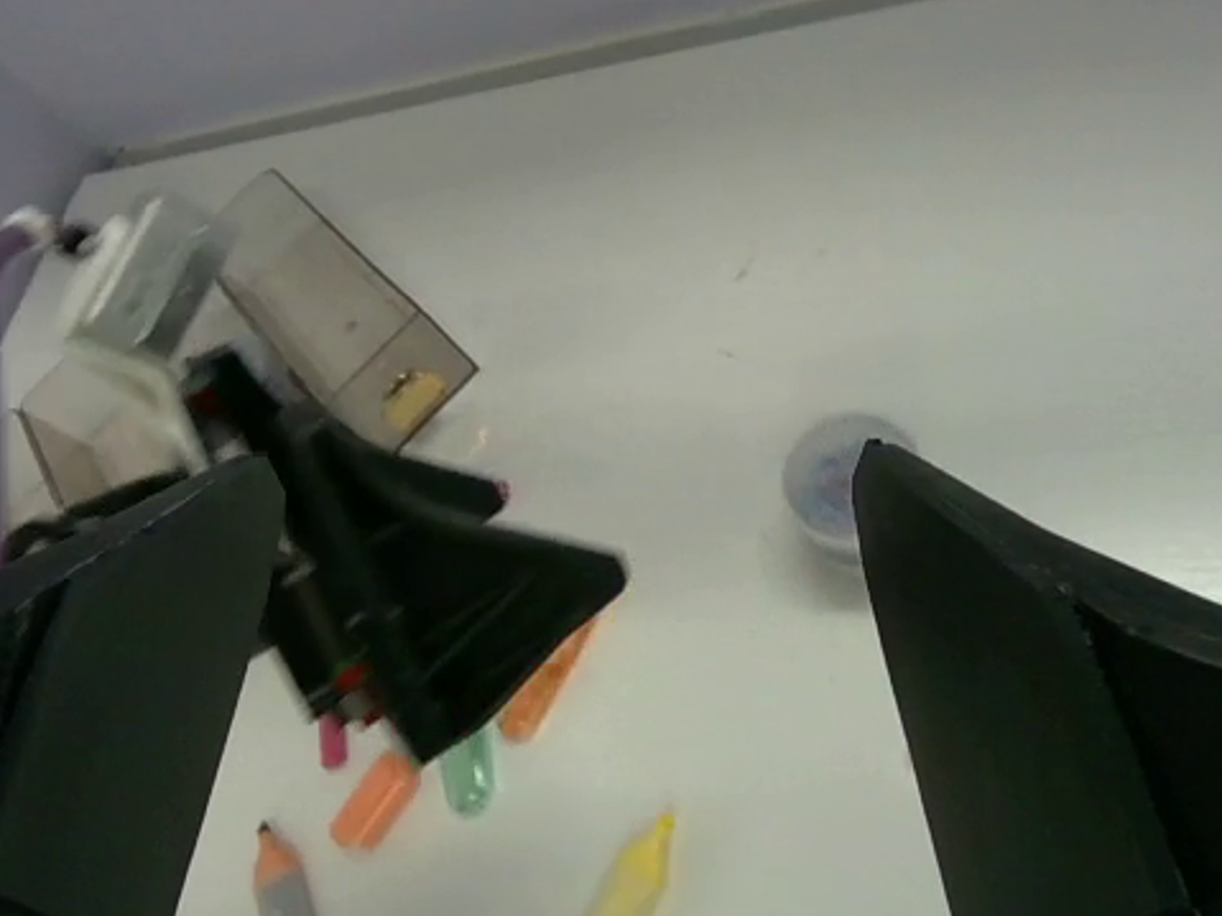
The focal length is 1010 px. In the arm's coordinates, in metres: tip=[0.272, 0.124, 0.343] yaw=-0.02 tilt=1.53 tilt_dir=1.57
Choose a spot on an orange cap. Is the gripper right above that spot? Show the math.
Orange cap: at (386, 789)
Going straight down, the gripper lands at: (933, 859)
Gap right in the image ≈ -0.239 m
Gap up in the image ≈ 0.046 m
Image right, in the arm's axes = (cos(yaw), sin(yaw)) = (cos(-0.02), sin(-0.02)) = (1.000, -0.020)
Image up, in the arm's axes = (-sin(yaw), cos(yaw)) = (0.020, 1.000)
Move = gap right × image right + gap up × image up = -0.239 × (1.000, -0.020) + 0.046 × (0.020, 1.000) = (-0.238, 0.051) m
Target = tip + move = (0.272, 0.124) + (-0.238, 0.051) = (0.034, 0.175) m
Distance to move = √((-0.238)² + 0.051²) = 0.243 m
Lined up (within 0.02 m)? 0.243 ≥ 0.02, so no
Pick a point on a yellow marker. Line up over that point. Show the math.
Yellow marker: at (621, 896)
Going straight down, the gripper lands at: (933, 859)
Gap right in the image ≈ -0.124 m
Gap up in the image ≈ -0.005 m
Image right, in the arm's axes = (cos(yaw), sin(yaw)) = (cos(-0.02), sin(-0.02)) = (1.000, -0.020)
Image up, in the arm's axes = (-sin(yaw), cos(yaw)) = (0.020, 1.000)
Move = gap right × image right + gap up × image up = -0.124 × (1.000, -0.020) + (-0.005) × (0.020, 1.000) = (-0.124, -0.003) m
Target = tip + move = (0.272, 0.124) + (-0.124, -0.003) = (0.148, 0.121) m
Distance to move = √((-0.124)² + (-0.003)²) = 0.124 m
Lined up to begin with (within 0.02 m)? 0.124 ≥ 0.02, so no
